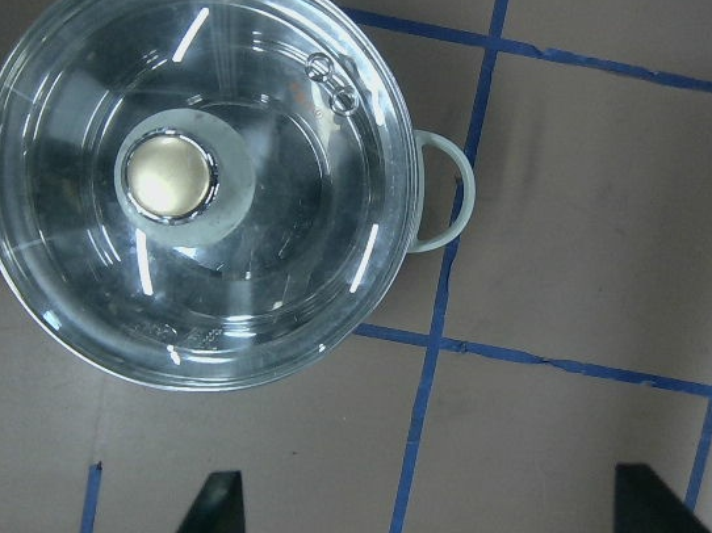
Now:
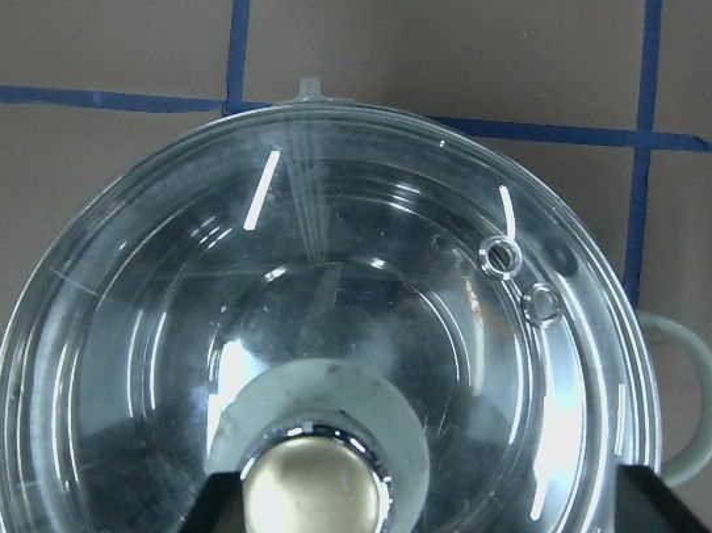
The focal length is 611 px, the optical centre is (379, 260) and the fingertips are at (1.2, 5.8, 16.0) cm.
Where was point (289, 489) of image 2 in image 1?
[156, 162]
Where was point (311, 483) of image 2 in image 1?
[170, 160]
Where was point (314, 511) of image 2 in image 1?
[169, 176]
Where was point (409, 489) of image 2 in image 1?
[239, 197]
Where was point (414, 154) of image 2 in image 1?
out of view
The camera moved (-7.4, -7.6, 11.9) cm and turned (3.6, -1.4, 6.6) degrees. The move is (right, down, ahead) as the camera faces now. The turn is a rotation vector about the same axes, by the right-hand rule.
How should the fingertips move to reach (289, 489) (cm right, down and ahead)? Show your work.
Match in image 1: (156, 162)
Lens distortion: small
Corrected for the turn = (156, 162) rotated by (-3.6, 1.4, -6.6) degrees = (167, 227)
Shift in y = 227 - 489 = -262 px
Pixels from centre = 227 - 260 = -33 px
Depth = (focal length · move down - pixels from centre · move ahead) / shift = (611 · (-7.6) - (-33) · 11.9) / (-262) = (-4643.6 - (-392.7)) / (-262) = -4250.9 / (-262) = 16.2 cm
Right of the camera = (x - centre x) · depth / focal length = (289 - 379) · 16.2 / 611 = -2.4 cm
Down from the camera = (y - centre y) · depth / focal length = (489 - 260) · 16.2 / 611 = 6.1 cm
Offset = (right, down, depth) - fingertips = (-2.4, 6.1, 16.2) - (1.2, 5.8, 16.0) = (-3.6, 0.3, 0.2) cm
Is that point where the fingertips would close? maybe
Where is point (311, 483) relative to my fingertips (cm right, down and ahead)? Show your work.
Match in image 1: (170, 160)
Lens distortion: small
Corrected for the turn = (170, 160) rotated by (-3.6, 1.4, -6.6) degrees = (180, 223)
Shift in y = 223 - 483 = -260 px
Pixels from centre = 223 - 260 = -37 px
Depth = (focal length · move down - pixels from centre · move ahead) / shift = (611 · (-7.6) - (-37) · 11.9) / (-260) = (-4643.6 - (-440.3)) / (-260) = -4203.3 / (-260) = 16.2 cm
Right of the camera = (x - centre x) · depth / focal length = (311 - 379) · 16.2 / 611 = -1.8 cm
Down from the camera = (y - centre y) · depth / focal length = (483 - 260) · 16.2 / 611 = 5.9 cm
Offset = (right, down, depth) - fingertips = (-1.8, 5.9, 16.2) - (1.2, 5.8, 16.0) = (-3.0, 0.1, 0.2) cm
Is that point where the fingertips would close? maybe
